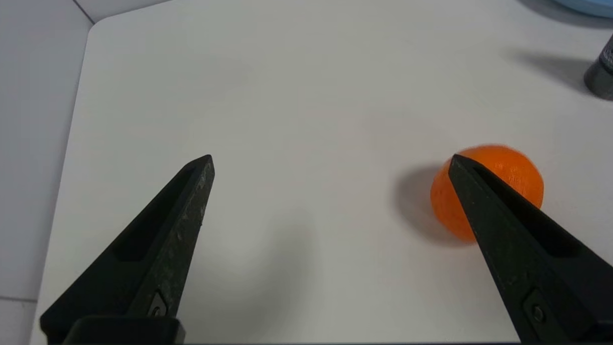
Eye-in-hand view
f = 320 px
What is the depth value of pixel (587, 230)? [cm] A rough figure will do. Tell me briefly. It's about 25 cm away.
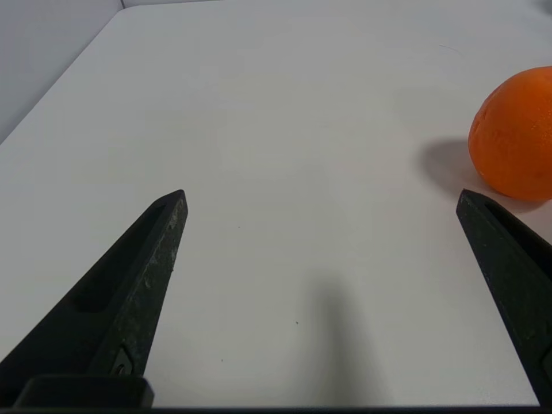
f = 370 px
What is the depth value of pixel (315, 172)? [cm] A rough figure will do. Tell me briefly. It's about 26 cm away.
